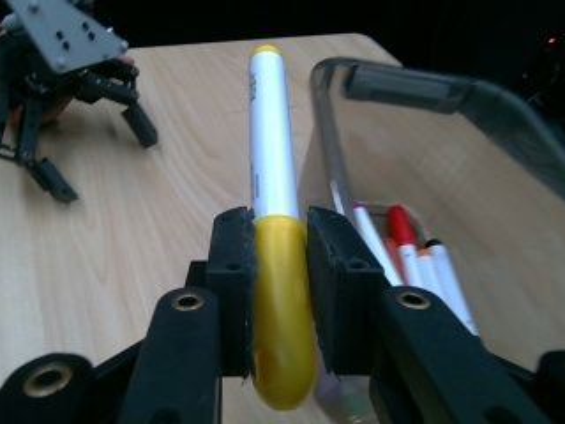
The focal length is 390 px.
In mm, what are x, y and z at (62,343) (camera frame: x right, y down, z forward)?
(-140, 84, 232)

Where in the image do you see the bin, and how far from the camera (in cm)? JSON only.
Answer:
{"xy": [438, 94], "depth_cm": 30.6}

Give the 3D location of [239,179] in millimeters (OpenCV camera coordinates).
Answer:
(-41, -31, 361)

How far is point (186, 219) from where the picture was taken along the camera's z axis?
0.32 meters

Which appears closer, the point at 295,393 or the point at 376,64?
the point at 295,393

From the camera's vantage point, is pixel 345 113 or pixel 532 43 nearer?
pixel 345 113

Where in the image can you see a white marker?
(267, 133)

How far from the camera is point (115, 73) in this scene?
32.8 cm

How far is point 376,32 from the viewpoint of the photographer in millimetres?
1509

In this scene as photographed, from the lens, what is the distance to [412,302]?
7.3 centimetres

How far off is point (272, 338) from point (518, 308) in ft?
0.81

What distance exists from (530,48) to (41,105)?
1.63 meters

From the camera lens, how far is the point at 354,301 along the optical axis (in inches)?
3.01

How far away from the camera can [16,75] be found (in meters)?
0.26

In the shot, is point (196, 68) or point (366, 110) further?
point (196, 68)

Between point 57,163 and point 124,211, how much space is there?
0.271 ft

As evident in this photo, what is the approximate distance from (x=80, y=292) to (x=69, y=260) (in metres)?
0.03

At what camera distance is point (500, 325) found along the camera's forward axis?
0.28 metres

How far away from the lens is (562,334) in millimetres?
241
